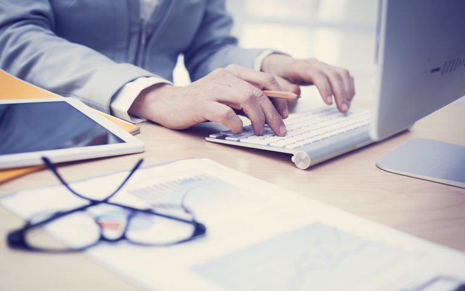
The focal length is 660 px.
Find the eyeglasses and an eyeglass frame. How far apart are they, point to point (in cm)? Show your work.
Eyeglasses: pixel (107, 224), depth: about 52.9 cm
Eyeglass frame: pixel (21, 233), depth: about 51.3 cm
Offset across the image: about 6.4 cm
Depth offset = 52.9 - 51.3 = 1.6 cm
Straight-line distance = sqrt(offset across the image^2 + depth offset^2) = sqrt(6.4^2 + 1.6^2) = 6.6 cm
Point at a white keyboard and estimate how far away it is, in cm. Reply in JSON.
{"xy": [300, 129], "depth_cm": 77.7}
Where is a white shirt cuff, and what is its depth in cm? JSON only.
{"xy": [131, 96], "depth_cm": 81.3}
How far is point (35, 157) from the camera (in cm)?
63.6
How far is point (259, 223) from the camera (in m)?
0.548
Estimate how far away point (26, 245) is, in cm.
50.6
